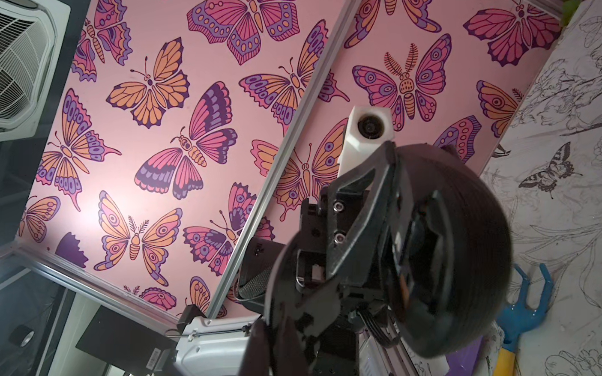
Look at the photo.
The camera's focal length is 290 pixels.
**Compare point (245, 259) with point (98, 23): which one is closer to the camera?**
point (245, 259)

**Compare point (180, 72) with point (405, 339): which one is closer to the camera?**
point (405, 339)

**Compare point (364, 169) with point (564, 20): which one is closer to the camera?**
point (364, 169)

